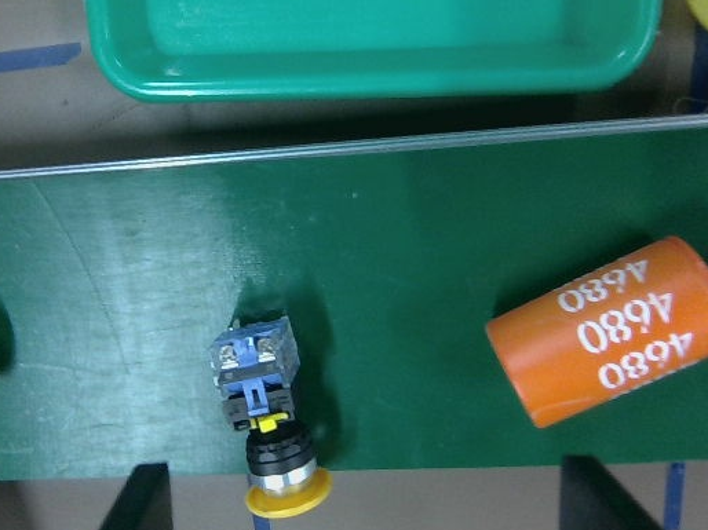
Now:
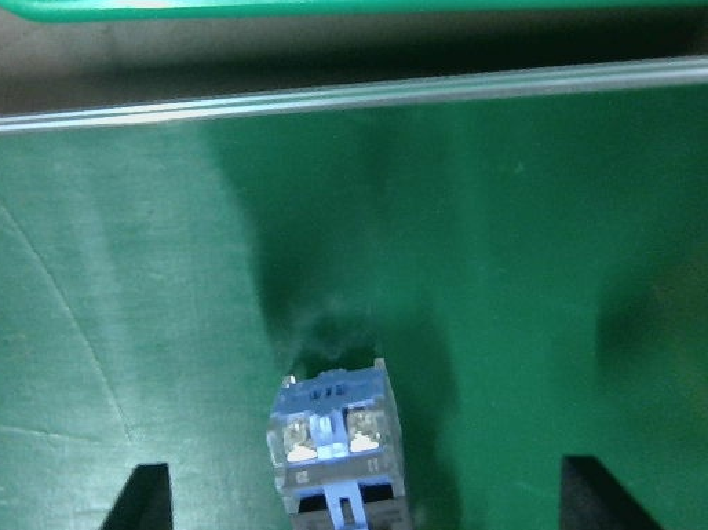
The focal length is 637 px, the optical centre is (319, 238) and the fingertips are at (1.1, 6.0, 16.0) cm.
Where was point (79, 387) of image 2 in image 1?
[96, 337]
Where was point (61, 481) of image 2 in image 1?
[81, 403]
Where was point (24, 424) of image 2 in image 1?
[59, 364]
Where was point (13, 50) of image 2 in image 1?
[122, 119]
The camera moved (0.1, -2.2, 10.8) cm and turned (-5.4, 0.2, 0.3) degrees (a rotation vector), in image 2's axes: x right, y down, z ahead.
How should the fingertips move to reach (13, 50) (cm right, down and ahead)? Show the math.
Match in image 1: (122, 119)
Lens distortion: small
With the camera's turn undone = (122, 119) rotated by (5.4, -0.2, -0.3) degrees = (114, 56)
Parallax in x = 114 - 13 = 101 px
Pixels from centre = 114 - 319 = -205 px
Depth = (focal length * move right - pixels from centre * move ahead) / parallax = (637 * 0.1 - (-205) * 10.8) / 101 = (63.7 - (-2214)) / 101 = 2277.7 / 101 = 22.6 cm
Right of the camera = (x - centre x) * depth / focal length = (13 - 319) * 22.6 / 637 = -10.9 cm
Down from the camera = (y - centre y) * depth / focal length = (50 - 238) * 22.6 / 637 = -6.7 cm
From the fingertips = (right, down, depth) - fingertips = (-10.9, -6.7, 22.6) - (1.1, 6.0, 16.0) = (-12.0, -12.7, 6.6) cm
Would the fingertips close on that exact spot? no
